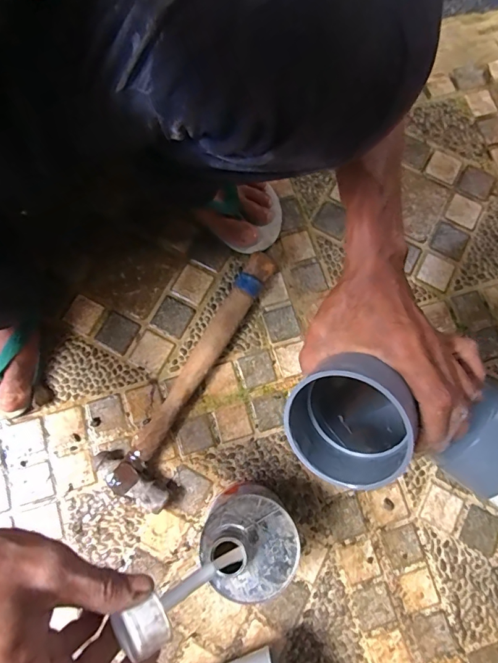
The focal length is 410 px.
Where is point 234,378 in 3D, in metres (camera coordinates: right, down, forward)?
(-0.019, 0.061, 0.536)

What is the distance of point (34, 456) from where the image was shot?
51.3 centimetres

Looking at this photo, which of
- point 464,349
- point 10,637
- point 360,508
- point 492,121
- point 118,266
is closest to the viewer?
point 10,637

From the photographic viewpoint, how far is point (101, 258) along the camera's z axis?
56.7 cm

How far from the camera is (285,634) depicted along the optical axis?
1.558 feet

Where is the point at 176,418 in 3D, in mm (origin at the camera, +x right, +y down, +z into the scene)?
(-91, 110, 522)

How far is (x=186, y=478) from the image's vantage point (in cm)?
50.8

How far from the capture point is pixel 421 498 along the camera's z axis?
513 millimetres

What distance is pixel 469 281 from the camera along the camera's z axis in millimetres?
579

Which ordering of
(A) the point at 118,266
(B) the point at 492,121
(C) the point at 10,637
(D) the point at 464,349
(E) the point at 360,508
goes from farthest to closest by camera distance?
(B) the point at 492,121 > (A) the point at 118,266 > (E) the point at 360,508 > (D) the point at 464,349 > (C) the point at 10,637

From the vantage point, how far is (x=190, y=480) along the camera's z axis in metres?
0.509

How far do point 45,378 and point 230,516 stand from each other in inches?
11.57

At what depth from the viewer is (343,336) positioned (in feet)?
1.122

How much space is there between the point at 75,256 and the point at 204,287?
6.99 inches

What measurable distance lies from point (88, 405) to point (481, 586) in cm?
52.6

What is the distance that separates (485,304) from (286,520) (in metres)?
0.398

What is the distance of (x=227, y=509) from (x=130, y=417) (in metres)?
0.179

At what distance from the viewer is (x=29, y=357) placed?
507 millimetres

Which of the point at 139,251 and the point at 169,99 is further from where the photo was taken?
the point at 139,251

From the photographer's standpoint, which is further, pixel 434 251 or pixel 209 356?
pixel 434 251

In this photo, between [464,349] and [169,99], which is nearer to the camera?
[169,99]

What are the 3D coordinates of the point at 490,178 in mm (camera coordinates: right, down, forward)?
(360, -228, 618)

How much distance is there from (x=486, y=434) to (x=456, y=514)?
199 mm
